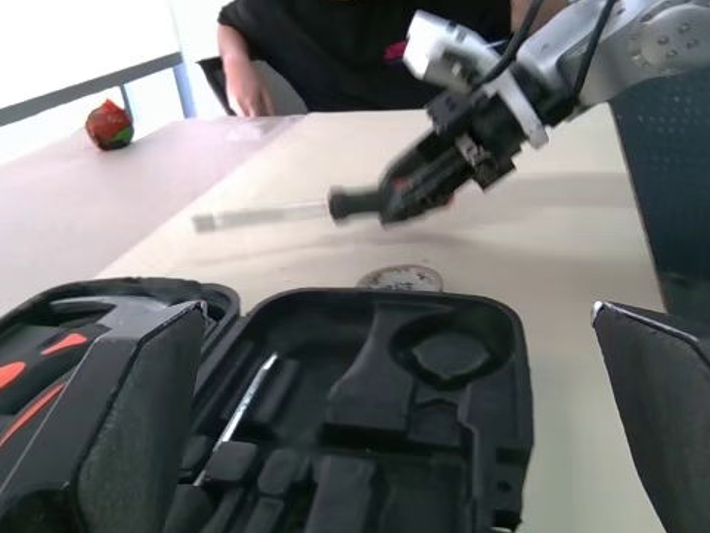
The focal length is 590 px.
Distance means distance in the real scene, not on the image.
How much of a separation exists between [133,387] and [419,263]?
33.0 centimetres

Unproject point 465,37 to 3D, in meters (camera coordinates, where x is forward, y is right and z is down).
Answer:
(0.351, 0.065, -0.135)

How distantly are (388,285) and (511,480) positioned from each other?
0.183 m

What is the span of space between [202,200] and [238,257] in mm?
160

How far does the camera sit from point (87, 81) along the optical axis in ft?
4.142

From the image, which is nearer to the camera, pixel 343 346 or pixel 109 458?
pixel 109 458

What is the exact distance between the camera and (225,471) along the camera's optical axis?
0.698 feet

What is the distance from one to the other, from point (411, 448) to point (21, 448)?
18.2cm

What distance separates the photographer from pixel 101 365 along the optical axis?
0.072 metres

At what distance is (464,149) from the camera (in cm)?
37.4

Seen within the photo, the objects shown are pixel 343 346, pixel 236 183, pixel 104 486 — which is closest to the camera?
pixel 104 486

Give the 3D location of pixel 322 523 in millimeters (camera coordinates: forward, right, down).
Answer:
(186, -11, 84)

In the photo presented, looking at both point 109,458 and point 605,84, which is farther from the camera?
point 605,84

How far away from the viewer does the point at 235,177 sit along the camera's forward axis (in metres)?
0.626

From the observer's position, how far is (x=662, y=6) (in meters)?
0.318

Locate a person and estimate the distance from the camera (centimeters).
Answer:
(356, 9), 90.7 centimeters

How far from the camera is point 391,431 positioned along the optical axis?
22.9 cm

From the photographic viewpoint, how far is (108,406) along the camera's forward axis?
6.5 centimetres
